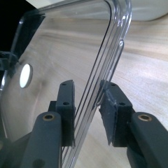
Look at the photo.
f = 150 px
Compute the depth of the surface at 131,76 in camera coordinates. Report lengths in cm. The depth is 12.9 cm.
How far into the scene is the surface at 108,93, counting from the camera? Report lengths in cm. About 8.7 cm.
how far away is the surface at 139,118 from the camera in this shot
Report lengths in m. Close to 0.069 m.
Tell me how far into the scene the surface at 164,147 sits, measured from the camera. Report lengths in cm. Estimated at 5.2 cm.
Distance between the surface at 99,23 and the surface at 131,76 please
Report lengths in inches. My estimate is 3.8 in.
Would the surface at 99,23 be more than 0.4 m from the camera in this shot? nope
